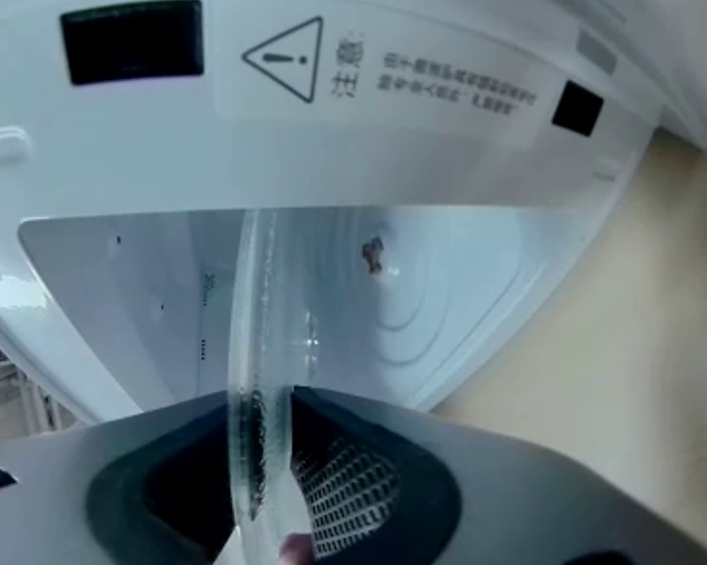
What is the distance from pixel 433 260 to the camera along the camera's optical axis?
0.21 m

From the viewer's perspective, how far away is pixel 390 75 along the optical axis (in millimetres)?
44

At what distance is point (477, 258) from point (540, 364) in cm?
8.1

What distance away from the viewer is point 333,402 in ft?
0.33

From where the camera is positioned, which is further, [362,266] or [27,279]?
[362,266]

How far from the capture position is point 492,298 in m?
0.15

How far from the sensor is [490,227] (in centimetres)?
15.1

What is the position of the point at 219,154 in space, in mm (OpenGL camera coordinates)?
(-23, 23, -44)

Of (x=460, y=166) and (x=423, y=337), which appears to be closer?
(x=460, y=166)

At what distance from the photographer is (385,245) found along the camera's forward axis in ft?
0.87

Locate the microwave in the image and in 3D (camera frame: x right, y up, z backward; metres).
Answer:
(302, 70), at (-0.007, 0.034, -0.039)

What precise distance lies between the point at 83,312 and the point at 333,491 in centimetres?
10.2

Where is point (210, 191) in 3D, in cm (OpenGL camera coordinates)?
(-2.7, 1.7, -4.9)

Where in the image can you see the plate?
(252, 319)

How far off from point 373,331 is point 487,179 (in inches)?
9.79

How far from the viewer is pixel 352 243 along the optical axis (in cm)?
31.0

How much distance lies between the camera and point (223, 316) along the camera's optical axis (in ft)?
1.18

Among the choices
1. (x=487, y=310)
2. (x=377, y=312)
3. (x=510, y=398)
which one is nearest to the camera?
(x=487, y=310)

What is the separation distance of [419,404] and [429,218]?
0.14 metres
